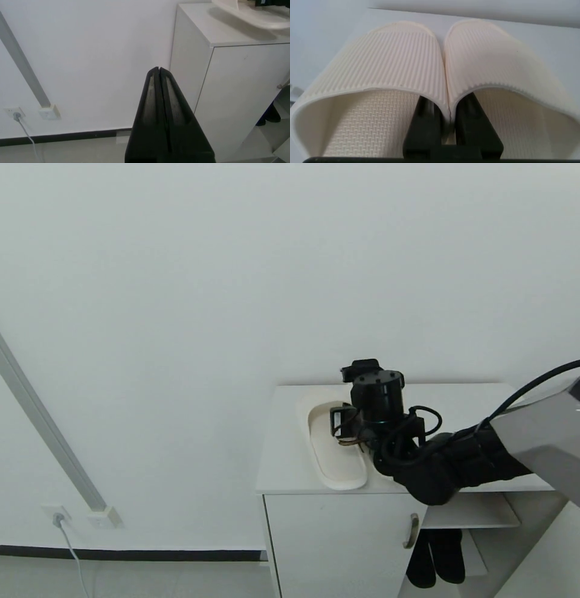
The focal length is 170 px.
Query: Given the cabinet near (239, 89) and point (47, 139), return the one closer to the camera.
Result: The cabinet near (239, 89), I think.
Query: Given point (121, 98) and point (73, 71), return the one closer to the camera.
Result: Point (73, 71), I think.
Query: Given point (224, 13) and point (5, 112), return the one closer to the camera.
Result: Point (224, 13), I think.
Query: Given point (207, 16) and point (41, 107), return the one closer to the camera.
Result: Point (207, 16), I think.
Query: Straight-line distance, the cabinet near (239, 89) to point (121, 98)? Round it.
Result: It's about 0.49 m.
Query: Please give distance of point (207, 16) from point (47, 139). Round it.
Result: ~0.94 m
